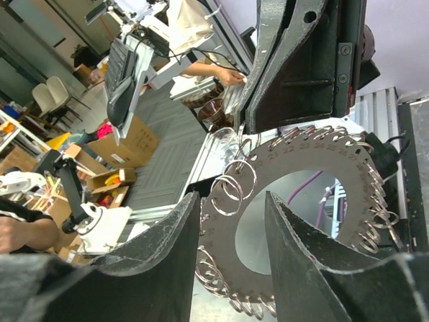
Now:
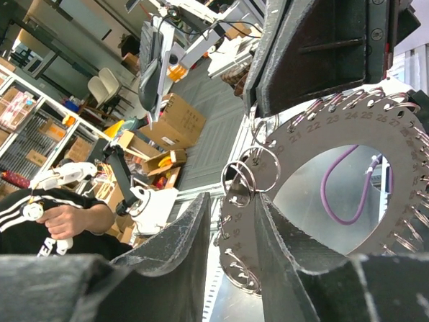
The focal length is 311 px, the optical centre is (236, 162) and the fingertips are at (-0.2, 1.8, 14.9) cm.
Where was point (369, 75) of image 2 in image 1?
[335, 110]
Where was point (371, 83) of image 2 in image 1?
[336, 117]
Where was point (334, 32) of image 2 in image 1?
[309, 73]
